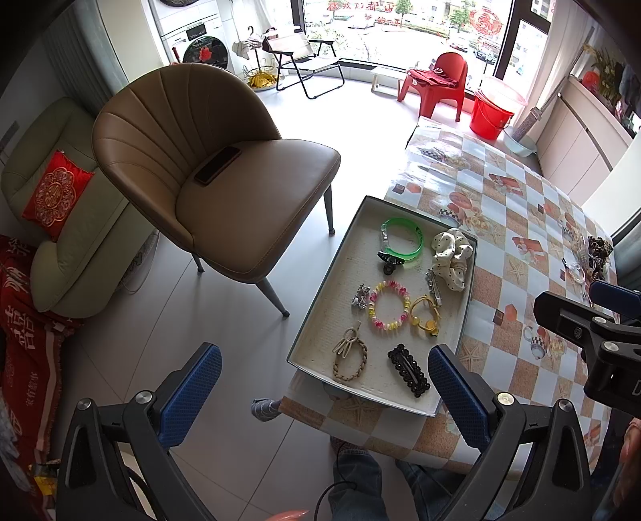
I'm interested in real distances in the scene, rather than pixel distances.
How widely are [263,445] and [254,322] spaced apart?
1.585 ft

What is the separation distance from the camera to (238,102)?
60.2cm

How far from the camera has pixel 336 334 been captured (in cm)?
33.9

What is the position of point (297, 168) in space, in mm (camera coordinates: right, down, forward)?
(-74, -297, 651)

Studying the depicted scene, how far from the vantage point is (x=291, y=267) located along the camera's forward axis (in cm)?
101.4

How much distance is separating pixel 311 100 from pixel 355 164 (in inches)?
33.82

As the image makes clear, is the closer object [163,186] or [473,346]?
[473,346]

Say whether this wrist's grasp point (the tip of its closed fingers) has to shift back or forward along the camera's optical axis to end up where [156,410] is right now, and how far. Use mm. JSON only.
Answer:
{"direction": "back", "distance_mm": 71}

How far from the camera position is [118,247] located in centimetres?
83.9

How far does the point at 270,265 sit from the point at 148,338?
2.728 feet

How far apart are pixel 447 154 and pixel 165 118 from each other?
80.3 centimetres

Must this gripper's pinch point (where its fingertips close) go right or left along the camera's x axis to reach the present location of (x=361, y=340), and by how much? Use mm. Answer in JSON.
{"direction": "right", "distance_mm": 52}

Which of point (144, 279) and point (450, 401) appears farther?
point (144, 279)

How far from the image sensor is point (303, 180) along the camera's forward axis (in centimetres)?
63.2

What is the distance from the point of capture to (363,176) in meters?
1.223

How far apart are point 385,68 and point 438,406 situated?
7.587 ft

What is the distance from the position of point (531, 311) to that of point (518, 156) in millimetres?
1768

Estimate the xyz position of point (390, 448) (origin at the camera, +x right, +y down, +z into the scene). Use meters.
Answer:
(0.092, 0.241, 0.272)

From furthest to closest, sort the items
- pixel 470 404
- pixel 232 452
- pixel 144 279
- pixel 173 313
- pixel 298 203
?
pixel 144 279, pixel 173 313, pixel 232 452, pixel 298 203, pixel 470 404

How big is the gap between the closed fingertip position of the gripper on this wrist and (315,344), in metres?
0.214

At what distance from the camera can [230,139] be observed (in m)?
0.705

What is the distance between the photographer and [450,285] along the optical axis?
0.341m

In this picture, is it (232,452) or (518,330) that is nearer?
(518,330)

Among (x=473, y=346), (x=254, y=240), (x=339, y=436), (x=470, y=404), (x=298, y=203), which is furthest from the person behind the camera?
(x=298, y=203)

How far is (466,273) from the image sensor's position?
35.4 centimetres

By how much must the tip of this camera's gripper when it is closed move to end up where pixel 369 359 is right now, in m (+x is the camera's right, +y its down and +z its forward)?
(0.064, 0.083, 0.191)

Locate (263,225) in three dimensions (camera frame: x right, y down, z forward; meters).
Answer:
(-0.142, -0.117, 0.573)
